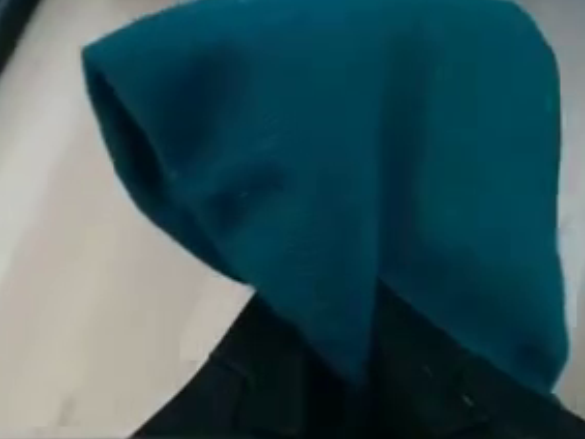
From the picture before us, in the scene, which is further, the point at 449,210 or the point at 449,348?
the point at 449,210

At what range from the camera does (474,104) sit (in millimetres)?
113

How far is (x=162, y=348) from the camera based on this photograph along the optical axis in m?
0.284

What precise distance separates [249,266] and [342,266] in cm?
1.2

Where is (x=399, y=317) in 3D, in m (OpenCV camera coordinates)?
(0.014, 0.013, 0.088)

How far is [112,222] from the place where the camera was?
307mm

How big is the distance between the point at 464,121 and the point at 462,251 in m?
0.022

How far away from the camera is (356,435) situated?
0.084m

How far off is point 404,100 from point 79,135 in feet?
0.838

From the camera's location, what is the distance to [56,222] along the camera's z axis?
1.030 ft

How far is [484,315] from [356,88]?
53mm

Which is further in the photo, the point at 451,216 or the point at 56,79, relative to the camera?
the point at 56,79

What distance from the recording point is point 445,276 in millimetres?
116

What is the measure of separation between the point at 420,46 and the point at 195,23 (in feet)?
0.125

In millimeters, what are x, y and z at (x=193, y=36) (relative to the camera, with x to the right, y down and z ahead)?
(-13, -24, 84)

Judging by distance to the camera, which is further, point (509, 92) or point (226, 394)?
point (509, 92)

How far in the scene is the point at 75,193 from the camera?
0.317 m

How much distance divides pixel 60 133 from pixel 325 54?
26.8 centimetres

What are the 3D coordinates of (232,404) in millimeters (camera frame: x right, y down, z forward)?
(-6, 18, 65)

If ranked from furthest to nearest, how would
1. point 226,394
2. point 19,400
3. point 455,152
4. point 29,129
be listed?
point 29,129, point 19,400, point 455,152, point 226,394

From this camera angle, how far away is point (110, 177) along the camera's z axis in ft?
1.033

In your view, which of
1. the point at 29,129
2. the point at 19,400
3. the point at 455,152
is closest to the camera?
the point at 455,152

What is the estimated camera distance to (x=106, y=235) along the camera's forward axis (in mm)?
306
